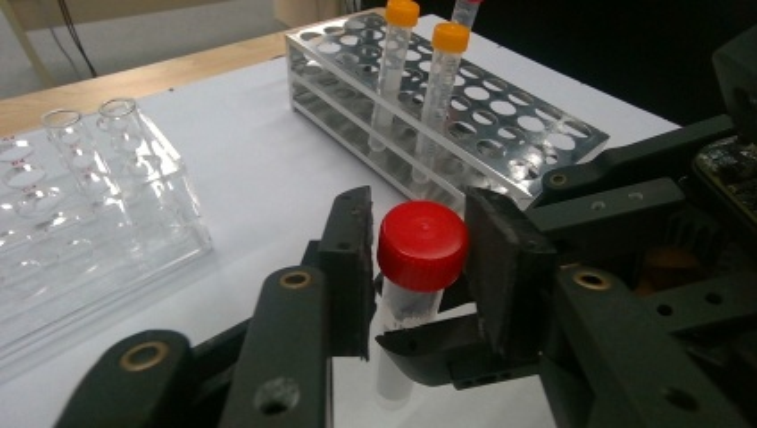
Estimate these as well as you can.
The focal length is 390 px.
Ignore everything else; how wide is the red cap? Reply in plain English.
Just about 2.1 centimeters.
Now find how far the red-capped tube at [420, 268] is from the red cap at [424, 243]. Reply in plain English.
That's roughly 0.6 centimeters.
